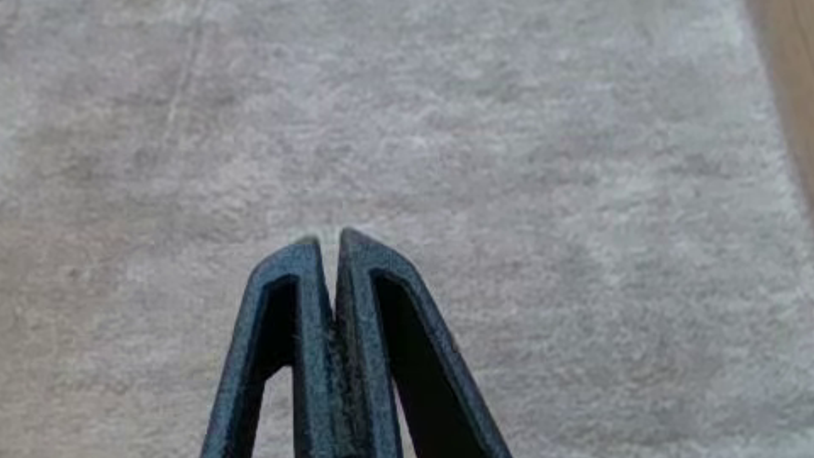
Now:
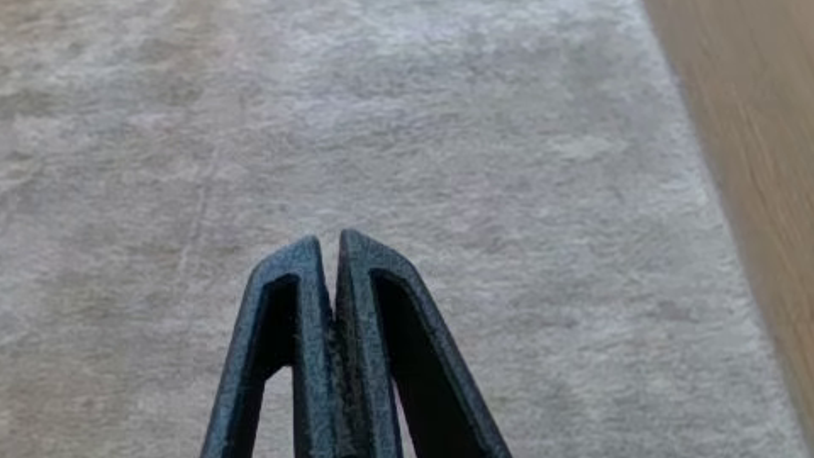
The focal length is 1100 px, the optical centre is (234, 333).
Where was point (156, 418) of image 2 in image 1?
[147, 288]
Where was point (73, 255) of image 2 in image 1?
[53, 109]
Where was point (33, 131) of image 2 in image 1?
out of view
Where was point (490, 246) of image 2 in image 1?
[505, 94]
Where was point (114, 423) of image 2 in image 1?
[102, 295]
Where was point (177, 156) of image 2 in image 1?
out of view
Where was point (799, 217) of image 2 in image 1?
out of view
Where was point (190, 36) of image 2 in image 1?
out of view
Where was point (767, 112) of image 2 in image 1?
out of view
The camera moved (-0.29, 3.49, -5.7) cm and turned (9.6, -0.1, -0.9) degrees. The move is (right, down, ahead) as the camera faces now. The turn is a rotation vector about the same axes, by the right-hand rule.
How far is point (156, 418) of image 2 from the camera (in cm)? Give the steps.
Match in image 1: (147, 288)
Lens distortion: small
Corrected for the turn = (147, 288) rotated by (-9.6, 0.1, 0.9) degrees = (148, 472)
Disparity in y = 472 - 418 = 54 px
Pixels from centre = 472 - 333 = 139 px
Depth = (focal length * move down - pixels from centre * move ahead) / disparity = (1100 * 3.49 - 139 * (-5.7)) / 54 = (3839 - (-792.3)) / 54 = 4631.3 / 54 = 85.8 cm
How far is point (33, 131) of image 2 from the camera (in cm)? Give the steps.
Match in image 1: out of view, so can't triangulate
Estimated depth: about 106.3 cm
